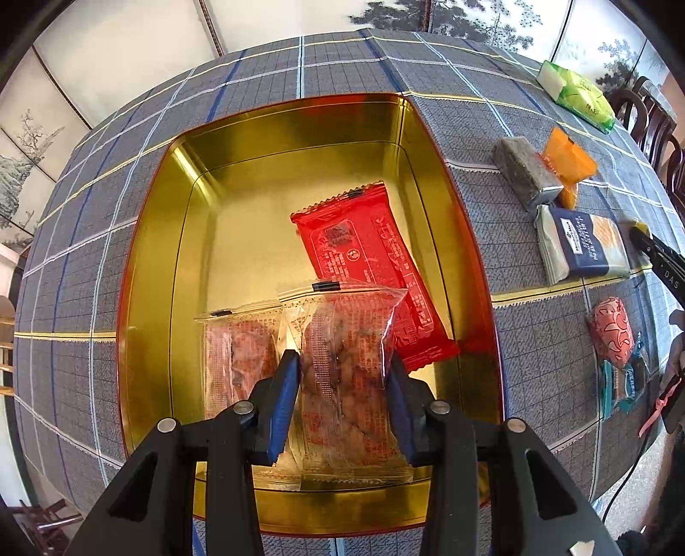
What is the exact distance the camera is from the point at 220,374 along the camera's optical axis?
121mm

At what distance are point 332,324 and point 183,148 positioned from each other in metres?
0.172

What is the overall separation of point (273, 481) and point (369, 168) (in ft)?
0.692

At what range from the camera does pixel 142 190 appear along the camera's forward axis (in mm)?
197

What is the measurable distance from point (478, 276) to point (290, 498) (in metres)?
0.151

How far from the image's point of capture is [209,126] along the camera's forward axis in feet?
0.477

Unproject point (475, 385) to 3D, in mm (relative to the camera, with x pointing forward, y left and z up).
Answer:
(107, -63, -45)

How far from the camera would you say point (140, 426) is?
0.097 m

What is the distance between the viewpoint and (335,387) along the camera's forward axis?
0.347ft

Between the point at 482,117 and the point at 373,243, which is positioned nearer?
the point at 373,243

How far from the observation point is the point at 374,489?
0.114 meters

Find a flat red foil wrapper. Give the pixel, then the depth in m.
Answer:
[368, 266], 0.138 m

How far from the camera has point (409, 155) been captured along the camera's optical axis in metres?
0.168

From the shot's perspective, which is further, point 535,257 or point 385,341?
point 535,257

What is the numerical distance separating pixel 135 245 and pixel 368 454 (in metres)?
0.165

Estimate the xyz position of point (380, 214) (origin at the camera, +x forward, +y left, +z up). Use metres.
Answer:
(0.148, -0.023, 0.045)

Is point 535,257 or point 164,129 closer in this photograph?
point 535,257

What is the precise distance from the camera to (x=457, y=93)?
214mm
